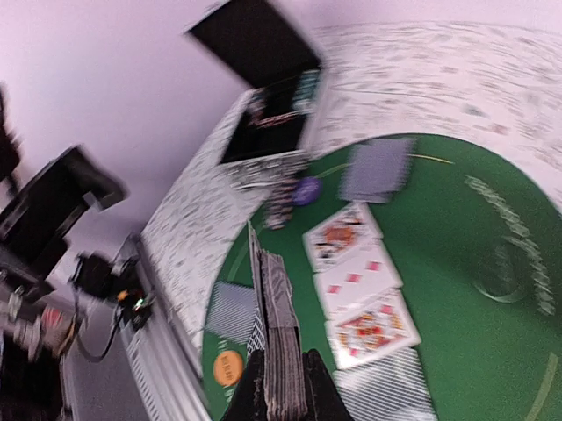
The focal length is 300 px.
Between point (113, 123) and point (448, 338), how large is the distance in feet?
2.52

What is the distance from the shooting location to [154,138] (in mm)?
706

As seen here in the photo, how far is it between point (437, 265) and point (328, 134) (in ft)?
0.89

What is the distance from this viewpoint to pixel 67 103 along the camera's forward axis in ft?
1.78

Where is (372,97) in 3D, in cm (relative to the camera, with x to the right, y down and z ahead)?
(14.4, -17.7, 44.0)

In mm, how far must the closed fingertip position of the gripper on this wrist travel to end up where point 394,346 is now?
205

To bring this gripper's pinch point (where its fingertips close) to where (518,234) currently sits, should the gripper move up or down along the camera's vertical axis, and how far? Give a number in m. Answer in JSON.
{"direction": "up", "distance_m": 0.028}

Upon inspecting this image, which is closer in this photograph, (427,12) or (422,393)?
(422,393)

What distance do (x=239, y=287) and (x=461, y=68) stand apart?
455mm

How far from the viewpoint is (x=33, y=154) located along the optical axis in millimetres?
536

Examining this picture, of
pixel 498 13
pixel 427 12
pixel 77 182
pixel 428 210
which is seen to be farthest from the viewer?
pixel 427 12

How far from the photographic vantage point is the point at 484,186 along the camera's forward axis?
270 millimetres

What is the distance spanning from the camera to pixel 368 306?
0.29 m

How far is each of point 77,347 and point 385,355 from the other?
873 mm

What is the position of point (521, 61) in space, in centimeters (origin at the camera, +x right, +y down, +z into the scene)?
(33.8, -20.8, 29.3)

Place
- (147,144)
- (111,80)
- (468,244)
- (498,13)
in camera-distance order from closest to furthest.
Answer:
(468,244) → (498,13) → (111,80) → (147,144)

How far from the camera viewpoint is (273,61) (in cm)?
54.2

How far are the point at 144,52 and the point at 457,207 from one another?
71.9cm

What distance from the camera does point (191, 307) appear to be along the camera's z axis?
18.07 inches

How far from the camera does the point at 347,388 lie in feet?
0.84

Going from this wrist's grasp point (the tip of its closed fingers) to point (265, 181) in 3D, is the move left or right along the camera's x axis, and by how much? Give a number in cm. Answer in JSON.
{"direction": "left", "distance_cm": 2.9}

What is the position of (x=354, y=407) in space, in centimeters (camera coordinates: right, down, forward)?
(7.0, 19.3, 24.1)

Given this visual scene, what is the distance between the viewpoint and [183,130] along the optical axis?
2.439ft

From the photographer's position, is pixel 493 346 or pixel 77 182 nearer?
pixel 493 346

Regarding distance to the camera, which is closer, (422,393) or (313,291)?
(422,393)

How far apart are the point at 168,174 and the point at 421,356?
725 millimetres

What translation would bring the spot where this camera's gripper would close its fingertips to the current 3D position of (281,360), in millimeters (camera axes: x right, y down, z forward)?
(-2, -7, -13)
